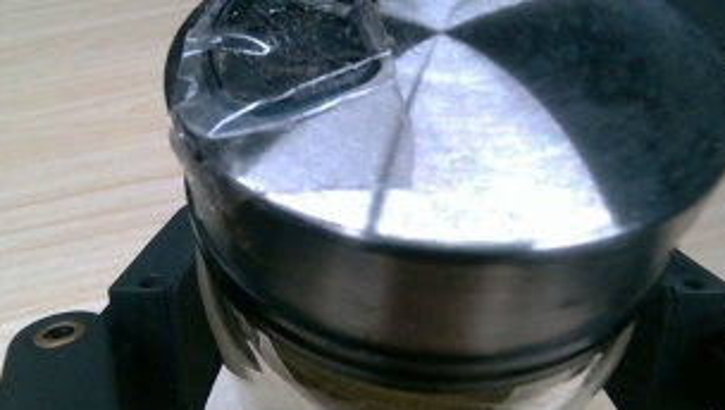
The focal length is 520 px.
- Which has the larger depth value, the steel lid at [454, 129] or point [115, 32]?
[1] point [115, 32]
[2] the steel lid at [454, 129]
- [1]
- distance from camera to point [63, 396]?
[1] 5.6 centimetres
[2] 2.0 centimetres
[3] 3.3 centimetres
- [1]
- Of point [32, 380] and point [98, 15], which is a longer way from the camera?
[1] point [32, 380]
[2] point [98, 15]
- [2]
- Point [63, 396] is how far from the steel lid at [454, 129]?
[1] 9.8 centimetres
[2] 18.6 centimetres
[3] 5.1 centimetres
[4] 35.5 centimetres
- [3]
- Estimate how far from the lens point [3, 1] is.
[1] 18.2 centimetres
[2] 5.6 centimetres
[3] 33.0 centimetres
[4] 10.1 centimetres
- [3]
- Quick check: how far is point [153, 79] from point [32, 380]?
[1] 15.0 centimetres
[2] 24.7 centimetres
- [2]
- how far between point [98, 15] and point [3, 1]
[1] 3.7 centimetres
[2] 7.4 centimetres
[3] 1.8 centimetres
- [2]
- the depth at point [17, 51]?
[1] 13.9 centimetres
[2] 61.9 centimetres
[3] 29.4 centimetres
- [3]
